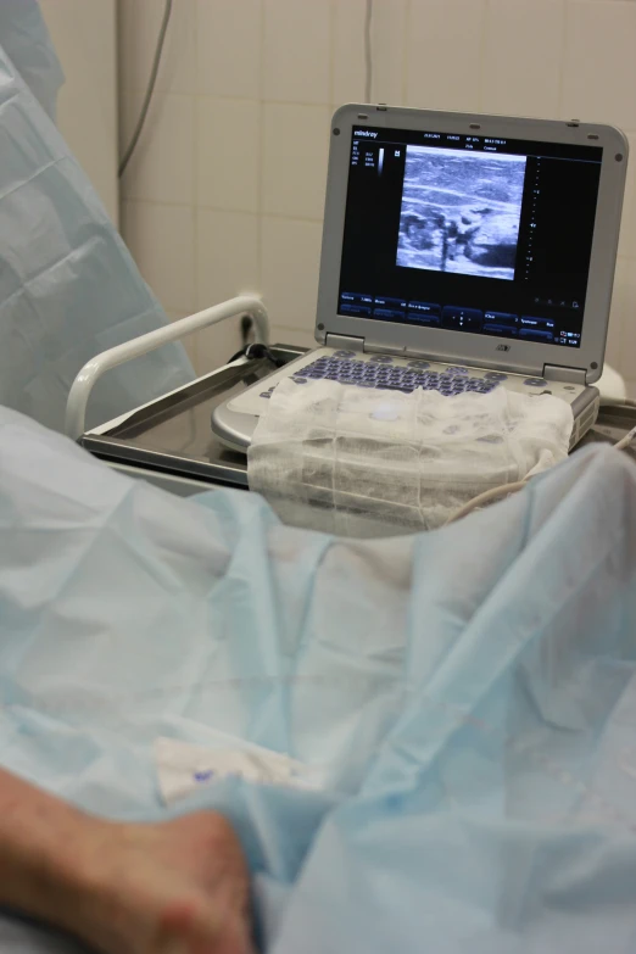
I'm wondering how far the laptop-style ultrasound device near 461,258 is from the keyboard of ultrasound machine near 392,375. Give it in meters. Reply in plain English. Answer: Looks like 0.15 m.
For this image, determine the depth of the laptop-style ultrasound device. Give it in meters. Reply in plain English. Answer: Roughly 1.79 m from the viewpoint.
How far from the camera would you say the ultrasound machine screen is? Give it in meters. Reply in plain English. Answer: About 1.77 m.
